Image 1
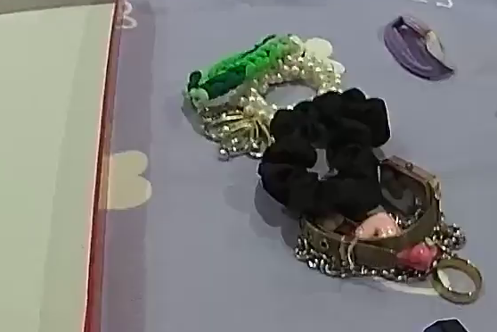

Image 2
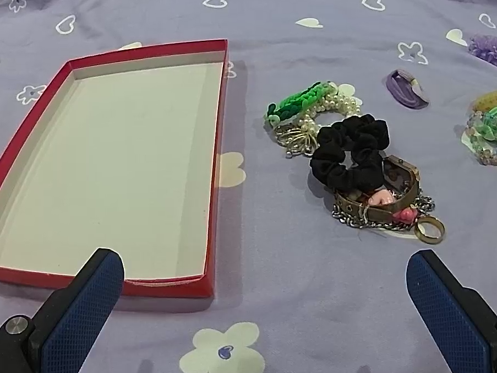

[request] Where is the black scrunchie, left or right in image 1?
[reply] Right.
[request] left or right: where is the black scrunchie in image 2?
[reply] Right.
